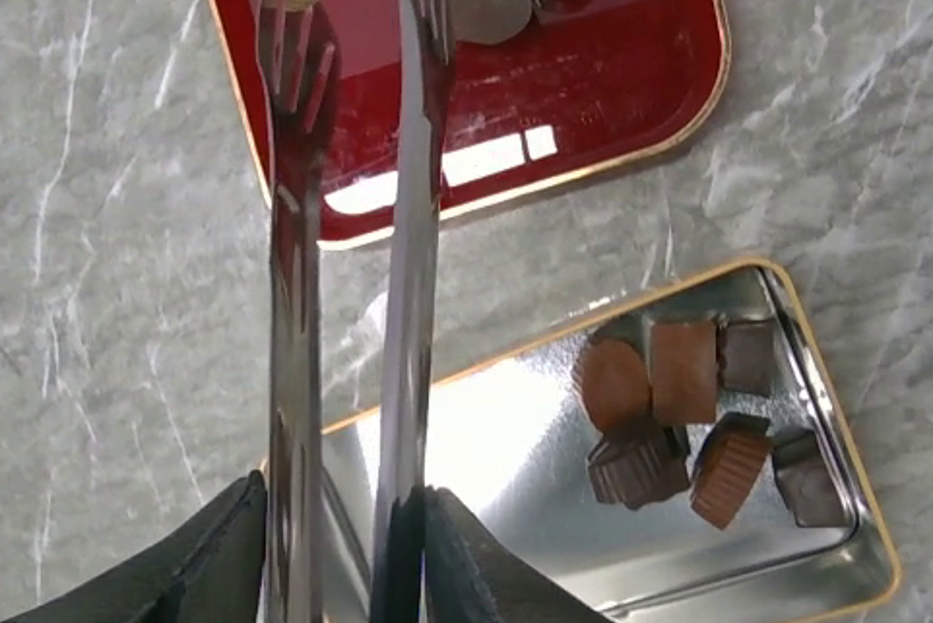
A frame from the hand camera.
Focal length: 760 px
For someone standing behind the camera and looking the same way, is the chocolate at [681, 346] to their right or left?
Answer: Right.
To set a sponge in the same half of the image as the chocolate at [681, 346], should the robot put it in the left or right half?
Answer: Right.
